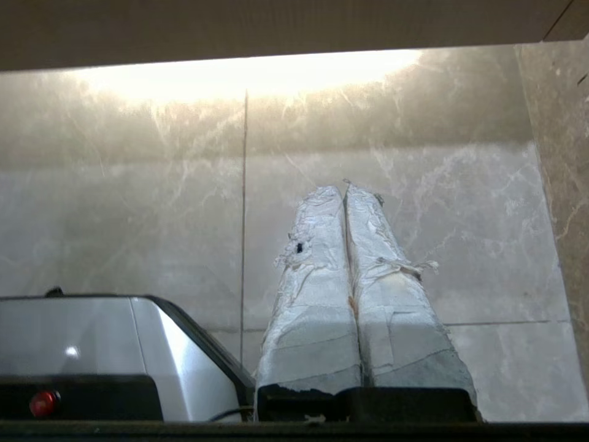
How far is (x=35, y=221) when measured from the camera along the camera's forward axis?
72.2 centimetres

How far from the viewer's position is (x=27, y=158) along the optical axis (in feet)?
2.491

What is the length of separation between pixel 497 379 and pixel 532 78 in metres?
0.517

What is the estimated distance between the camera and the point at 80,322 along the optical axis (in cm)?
43.1

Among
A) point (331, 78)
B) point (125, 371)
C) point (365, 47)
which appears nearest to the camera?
point (125, 371)

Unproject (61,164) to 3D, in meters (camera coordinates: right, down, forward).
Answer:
(-0.436, -0.106, 0.749)

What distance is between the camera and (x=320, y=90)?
74.2cm

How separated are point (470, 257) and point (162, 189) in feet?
1.778

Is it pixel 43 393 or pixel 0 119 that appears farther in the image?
pixel 0 119

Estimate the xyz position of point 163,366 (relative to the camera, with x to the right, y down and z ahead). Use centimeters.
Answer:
(-13.8, 15.3, 42.0)

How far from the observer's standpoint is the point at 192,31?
52.1cm

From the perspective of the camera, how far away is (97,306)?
1.437 feet

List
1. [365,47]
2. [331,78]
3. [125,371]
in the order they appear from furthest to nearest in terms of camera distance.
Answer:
[331,78]
[365,47]
[125,371]

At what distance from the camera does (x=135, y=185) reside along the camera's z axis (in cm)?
72.2

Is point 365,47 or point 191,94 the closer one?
point 365,47

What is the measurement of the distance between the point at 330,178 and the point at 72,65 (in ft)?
1.415

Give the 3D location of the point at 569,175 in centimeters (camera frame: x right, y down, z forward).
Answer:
(42.8, -7.1, 59.4)

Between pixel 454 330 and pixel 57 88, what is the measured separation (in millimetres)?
862

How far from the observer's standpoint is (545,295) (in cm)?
60.6

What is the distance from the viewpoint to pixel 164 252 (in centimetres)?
68.1

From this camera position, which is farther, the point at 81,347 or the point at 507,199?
the point at 507,199

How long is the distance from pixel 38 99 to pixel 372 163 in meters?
0.666

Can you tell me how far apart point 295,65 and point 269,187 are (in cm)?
25.4
